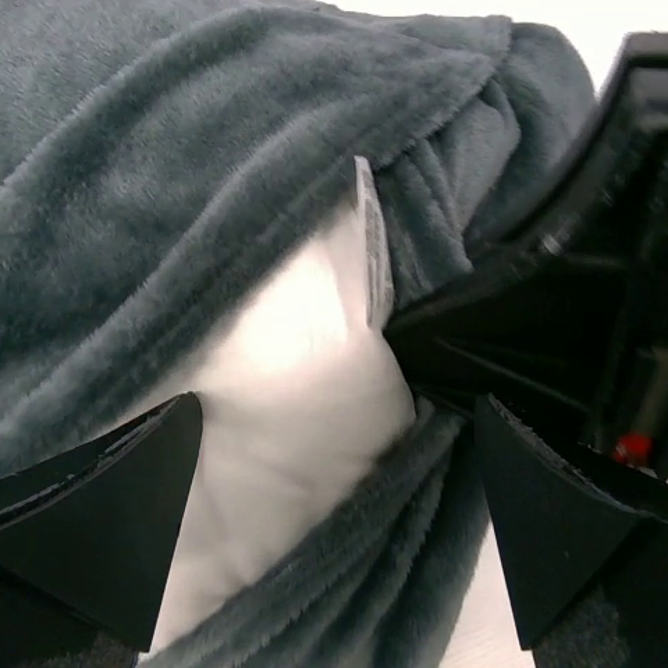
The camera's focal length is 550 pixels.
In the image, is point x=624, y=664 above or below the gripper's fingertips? Point x=624, y=664 appears below the gripper's fingertips in the image.
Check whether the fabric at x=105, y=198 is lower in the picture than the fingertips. No.
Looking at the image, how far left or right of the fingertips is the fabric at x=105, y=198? For the fabric at x=105, y=198: 0.062 m left.
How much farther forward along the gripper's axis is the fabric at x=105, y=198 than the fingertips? About 0.038 m along the axis.
